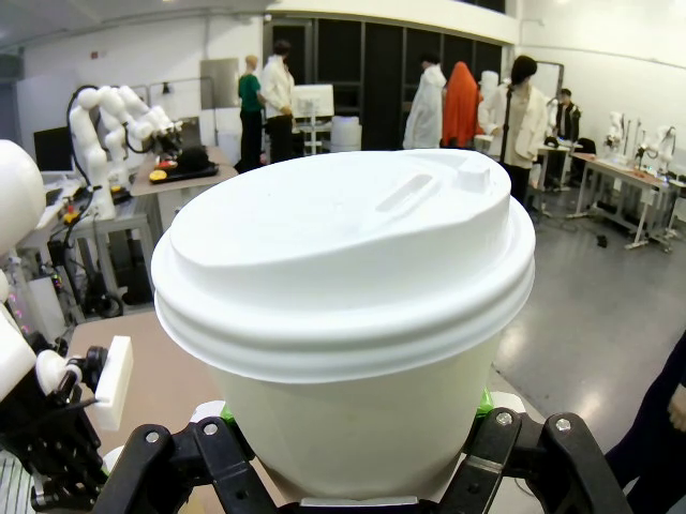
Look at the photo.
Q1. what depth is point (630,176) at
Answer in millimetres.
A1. Approximately 3388mm.

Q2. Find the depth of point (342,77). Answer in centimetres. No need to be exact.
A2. The depth is 646cm.

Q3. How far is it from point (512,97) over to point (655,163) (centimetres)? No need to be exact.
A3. Close to 269cm.

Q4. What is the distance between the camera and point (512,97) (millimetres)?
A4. It's 2670mm away.

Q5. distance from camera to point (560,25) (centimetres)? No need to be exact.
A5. It's about 545cm away.

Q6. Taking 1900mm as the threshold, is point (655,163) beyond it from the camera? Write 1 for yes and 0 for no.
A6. 1

